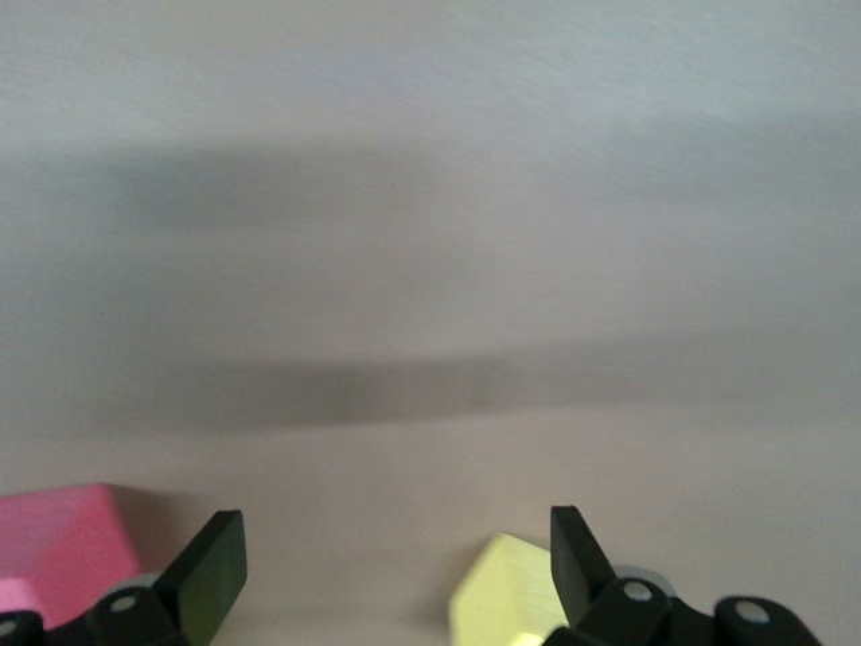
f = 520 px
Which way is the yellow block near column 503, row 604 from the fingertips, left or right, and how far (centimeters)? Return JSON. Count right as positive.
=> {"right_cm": 4.5}
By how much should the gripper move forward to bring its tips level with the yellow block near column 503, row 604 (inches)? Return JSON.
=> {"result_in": 2.9}
